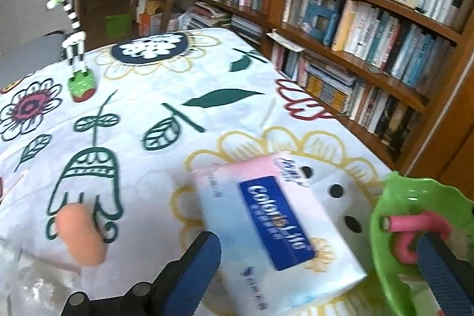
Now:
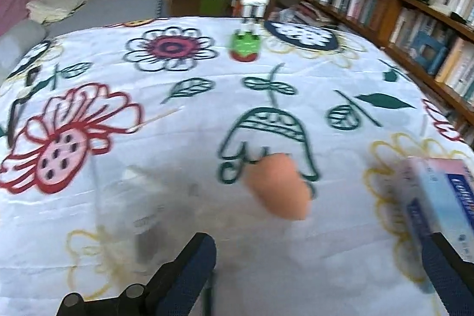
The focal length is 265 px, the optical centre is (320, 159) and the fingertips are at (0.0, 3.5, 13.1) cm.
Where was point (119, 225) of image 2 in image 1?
out of view
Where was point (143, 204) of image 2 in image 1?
[6, 271]
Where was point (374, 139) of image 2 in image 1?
[193, 149]
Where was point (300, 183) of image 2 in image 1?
[90, 228]
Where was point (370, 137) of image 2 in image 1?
[188, 149]
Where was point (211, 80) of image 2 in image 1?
[49, 134]
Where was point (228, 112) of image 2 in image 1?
[57, 164]
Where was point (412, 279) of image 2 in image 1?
[221, 315]
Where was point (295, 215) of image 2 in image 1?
[89, 262]
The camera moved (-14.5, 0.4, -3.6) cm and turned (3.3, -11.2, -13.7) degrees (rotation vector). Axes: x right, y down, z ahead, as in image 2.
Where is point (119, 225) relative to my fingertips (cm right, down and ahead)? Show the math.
In image 1: out of view, so can't triangulate
Estimated depth: about 15.5 cm
Right of the camera: about -15.3 cm
Down from the camera: about 5.0 cm
From the fingertips = (right, down, depth) - fingertips = (-15.3, 5.0, 15.5) - (0.0, 3.5, 13.1) = (-15.3, 1.5, 2.4) cm
Between the fingers? no
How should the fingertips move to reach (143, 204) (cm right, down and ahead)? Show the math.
In image 1: (6, 271)
Lens distortion: too large to triangulate
Estimated depth: about 17.4 cm
Right of the camera: about -14.0 cm
Down from the camera: about 3.5 cm
From the fingertips = (right, down, depth) - fingertips = (-14.0, 3.5, 17.4) - (0.0, 3.5, 13.1) = (-14.0, 0.0, 4.3) cm
Between the fingers? no
